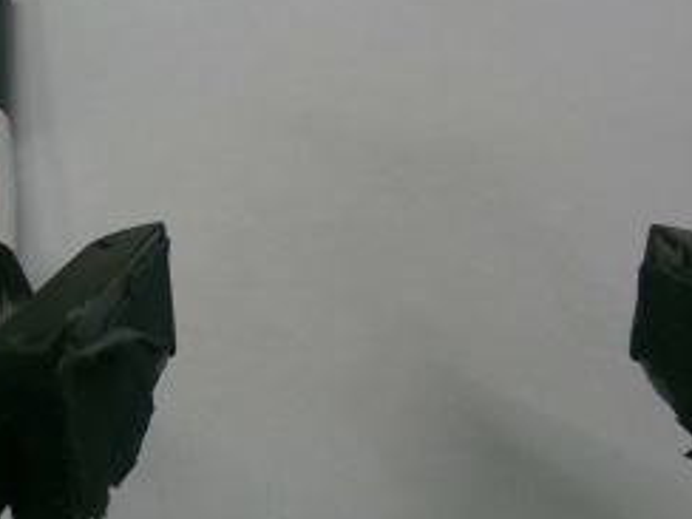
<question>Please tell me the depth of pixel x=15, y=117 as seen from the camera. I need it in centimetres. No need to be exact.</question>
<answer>about 19 cm</answer>
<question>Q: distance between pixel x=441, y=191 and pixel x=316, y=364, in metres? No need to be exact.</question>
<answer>about 0.06 m</answer>
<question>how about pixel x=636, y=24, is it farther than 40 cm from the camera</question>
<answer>no</answer>
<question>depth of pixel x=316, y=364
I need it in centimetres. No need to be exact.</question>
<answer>about 15 cm</answer>
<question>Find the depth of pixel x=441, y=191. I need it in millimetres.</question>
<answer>about 171 mm</answer>
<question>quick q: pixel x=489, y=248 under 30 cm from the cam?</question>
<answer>yes</answer>
